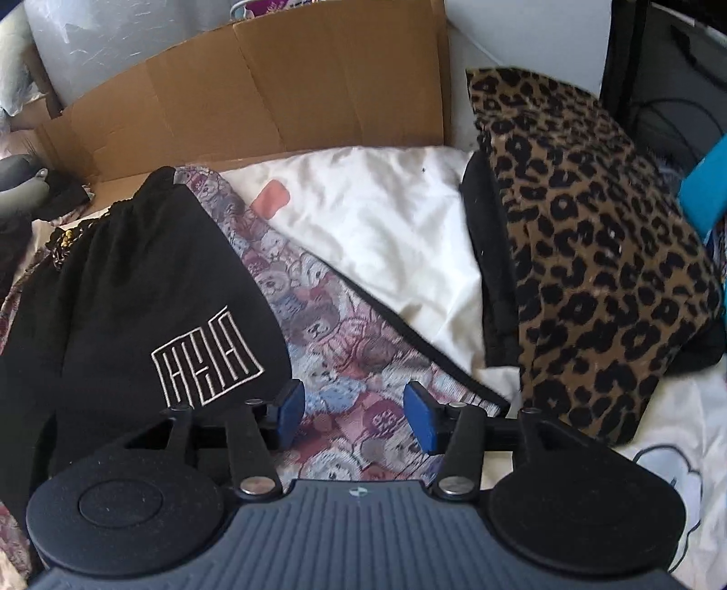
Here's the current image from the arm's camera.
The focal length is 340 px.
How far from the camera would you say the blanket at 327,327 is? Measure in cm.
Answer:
That's 25.4 centimetres.
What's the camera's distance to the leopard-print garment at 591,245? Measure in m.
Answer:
0.189 metres, roughly.
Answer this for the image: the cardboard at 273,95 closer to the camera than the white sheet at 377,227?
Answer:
no
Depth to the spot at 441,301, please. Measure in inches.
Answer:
9.9 inches, roughly.
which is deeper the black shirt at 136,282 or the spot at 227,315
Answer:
The black shirt at 136,282 is the farther one.
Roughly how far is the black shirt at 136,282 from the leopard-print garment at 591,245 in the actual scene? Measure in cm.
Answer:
My estimate is 42.7 centimetres.
